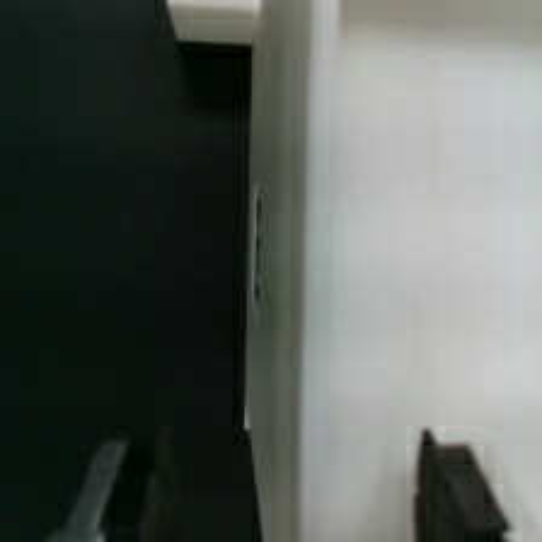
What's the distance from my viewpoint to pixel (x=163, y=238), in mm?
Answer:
~172 mm
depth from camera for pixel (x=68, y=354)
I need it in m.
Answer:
~0.169 m
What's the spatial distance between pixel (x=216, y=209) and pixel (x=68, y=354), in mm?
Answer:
~74 mm
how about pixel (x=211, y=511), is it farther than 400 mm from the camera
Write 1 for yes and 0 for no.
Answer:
0
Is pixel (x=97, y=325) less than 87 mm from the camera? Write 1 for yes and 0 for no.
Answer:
0
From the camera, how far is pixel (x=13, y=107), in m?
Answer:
~0.161 m
